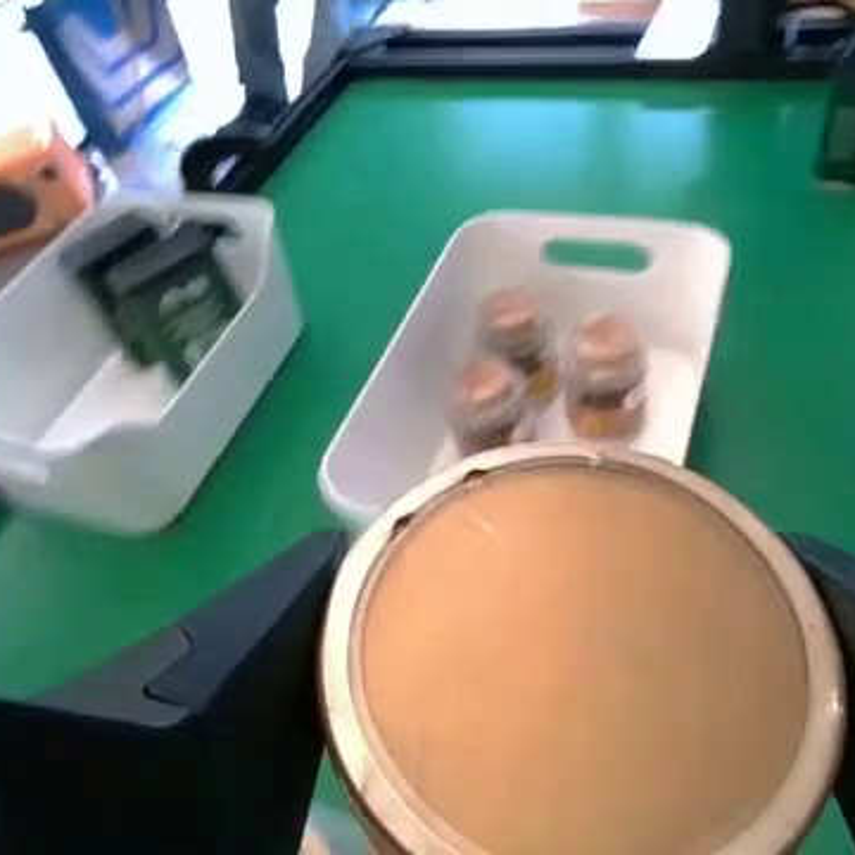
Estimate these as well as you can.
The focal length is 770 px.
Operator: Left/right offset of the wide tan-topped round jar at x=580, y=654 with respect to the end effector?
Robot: Roughly 2 millimeters right for the wide tan-topped round jar at x=580, y=654.
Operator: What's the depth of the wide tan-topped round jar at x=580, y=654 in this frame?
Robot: Depth: 84 millimeters.
